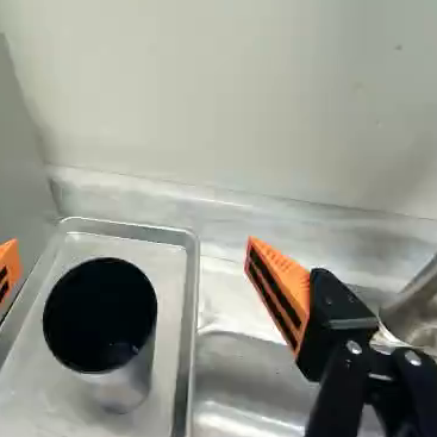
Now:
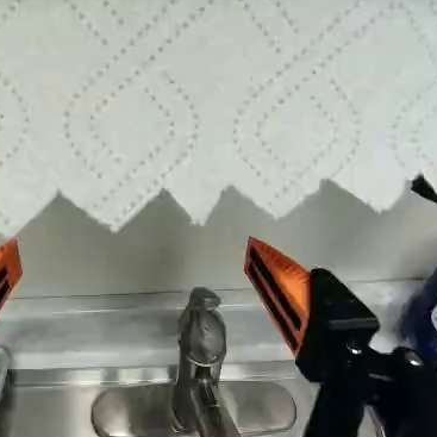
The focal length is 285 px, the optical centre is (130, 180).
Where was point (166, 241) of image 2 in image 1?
[424, 148]
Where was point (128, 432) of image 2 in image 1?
hidden
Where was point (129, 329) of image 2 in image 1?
[330, 241]
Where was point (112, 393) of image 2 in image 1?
hidden
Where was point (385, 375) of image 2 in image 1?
on the gripper
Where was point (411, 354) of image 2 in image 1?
on the gripper
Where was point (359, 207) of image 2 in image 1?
out of view
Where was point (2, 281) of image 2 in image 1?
on the gripper
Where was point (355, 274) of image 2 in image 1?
out of view
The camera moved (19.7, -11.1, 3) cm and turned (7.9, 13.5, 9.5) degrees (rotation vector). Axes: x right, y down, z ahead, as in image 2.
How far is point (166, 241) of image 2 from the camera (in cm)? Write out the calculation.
In image 1: (424, 148)
Lens distortion: too large to triangulate
Depth by eye ≈ 35.7 cm
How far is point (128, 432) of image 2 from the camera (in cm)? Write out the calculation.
In image 1: hidden, so can't triangulate
Depth by eye ≈ 34.7 cm
